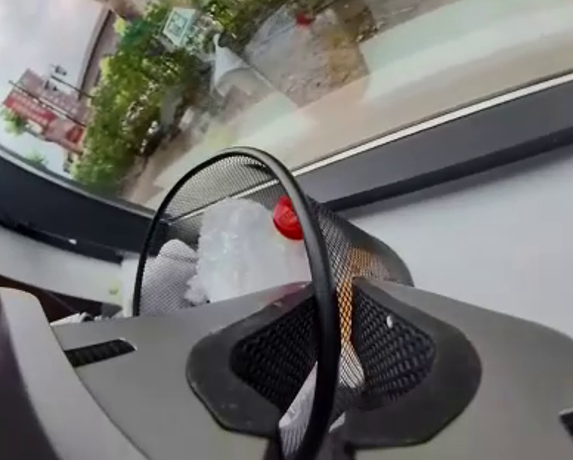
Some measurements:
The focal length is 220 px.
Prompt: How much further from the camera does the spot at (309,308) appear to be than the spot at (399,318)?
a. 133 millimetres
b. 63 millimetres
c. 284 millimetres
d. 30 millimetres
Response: d

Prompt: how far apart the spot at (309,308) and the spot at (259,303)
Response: 25 millimetres.

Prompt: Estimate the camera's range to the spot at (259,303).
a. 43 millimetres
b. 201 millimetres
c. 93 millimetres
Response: c

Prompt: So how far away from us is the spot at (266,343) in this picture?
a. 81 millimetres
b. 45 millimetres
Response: a

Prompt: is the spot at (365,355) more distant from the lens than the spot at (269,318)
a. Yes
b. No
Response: a

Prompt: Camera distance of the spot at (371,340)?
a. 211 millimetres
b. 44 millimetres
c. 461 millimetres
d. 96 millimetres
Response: d

